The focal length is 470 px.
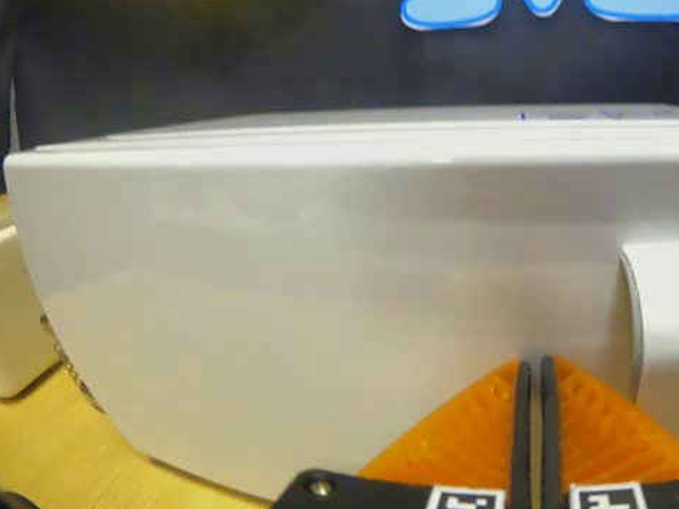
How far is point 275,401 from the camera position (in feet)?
0.596

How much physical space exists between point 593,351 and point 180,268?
14.4 centimetres

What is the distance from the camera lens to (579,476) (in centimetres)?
7.9

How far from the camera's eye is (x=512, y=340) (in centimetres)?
13.4

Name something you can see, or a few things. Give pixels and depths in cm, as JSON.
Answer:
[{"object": "microwave", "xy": [409, 288], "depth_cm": 13.9}]

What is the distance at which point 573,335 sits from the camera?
0.416 feet

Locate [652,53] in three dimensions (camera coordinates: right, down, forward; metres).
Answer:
(0.295, -0.227, 0.346)

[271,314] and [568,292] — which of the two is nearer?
[568,292]

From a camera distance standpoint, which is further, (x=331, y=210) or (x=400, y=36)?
(x=400, y=36)

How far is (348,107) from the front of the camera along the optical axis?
51.3cm

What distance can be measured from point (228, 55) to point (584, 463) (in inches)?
24.18

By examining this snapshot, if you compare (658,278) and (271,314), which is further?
(271,314)

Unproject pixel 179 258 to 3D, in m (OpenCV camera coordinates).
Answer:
(-0.061, 0.004, 0.169)

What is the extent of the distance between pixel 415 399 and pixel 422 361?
0.063ft

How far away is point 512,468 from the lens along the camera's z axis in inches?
3.39

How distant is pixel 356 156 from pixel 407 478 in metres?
0.094

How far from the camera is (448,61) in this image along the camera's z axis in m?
0.442

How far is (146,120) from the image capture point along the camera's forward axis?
2.126 feet
